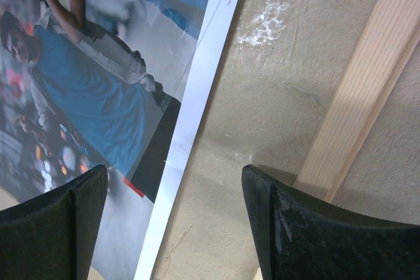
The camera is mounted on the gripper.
viewer distance to the frame strip at pixel (368, 99): 5 inches
hand lateral shift for the frame strip at pixel (368, 99): right 4 inches
